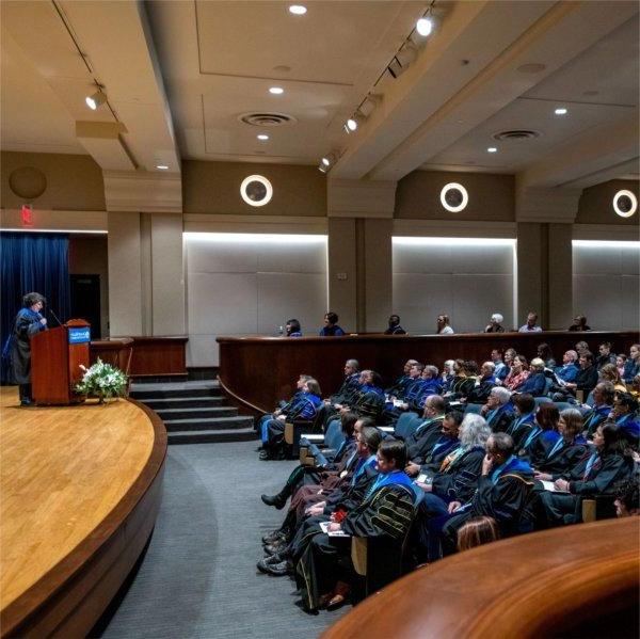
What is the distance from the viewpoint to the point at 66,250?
10523 mm

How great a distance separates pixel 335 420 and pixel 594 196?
934cm

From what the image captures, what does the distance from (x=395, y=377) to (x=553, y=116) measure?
14.6 ft

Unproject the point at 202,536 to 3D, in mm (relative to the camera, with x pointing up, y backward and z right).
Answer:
(-1703, -4660, -927)

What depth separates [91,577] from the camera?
8.29 feet

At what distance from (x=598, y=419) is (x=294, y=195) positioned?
7.31 m

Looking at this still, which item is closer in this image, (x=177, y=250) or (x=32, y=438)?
(x=32, y=438)

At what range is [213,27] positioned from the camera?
5.77m

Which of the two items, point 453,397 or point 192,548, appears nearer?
point 192,548

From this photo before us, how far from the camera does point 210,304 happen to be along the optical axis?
1110 centimetres

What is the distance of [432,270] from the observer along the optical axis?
1199 cm

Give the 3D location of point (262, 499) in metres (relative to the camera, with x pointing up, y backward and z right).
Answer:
(-1.60, -5.27, -0.51)

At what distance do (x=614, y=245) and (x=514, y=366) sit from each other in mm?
6549

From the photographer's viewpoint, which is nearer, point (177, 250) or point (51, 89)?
point (51, 89)

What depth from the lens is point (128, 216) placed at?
10.4 meters

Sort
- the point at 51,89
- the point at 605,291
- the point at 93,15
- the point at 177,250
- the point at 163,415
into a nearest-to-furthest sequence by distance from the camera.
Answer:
1. the point at 93,15
2. the point at 51,89
3. the point at 163,415
4. the point at 177,250
5. the point at 605,291

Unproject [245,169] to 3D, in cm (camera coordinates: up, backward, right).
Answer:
(279, -1098, -137)

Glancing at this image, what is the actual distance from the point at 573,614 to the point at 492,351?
8955mm

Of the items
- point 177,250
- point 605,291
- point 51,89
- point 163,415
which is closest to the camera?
point 51,89

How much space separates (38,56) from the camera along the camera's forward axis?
5508mm

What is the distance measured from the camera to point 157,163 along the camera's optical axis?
31.6ft

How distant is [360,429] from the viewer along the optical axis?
4559 mm

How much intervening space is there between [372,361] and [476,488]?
5.07m
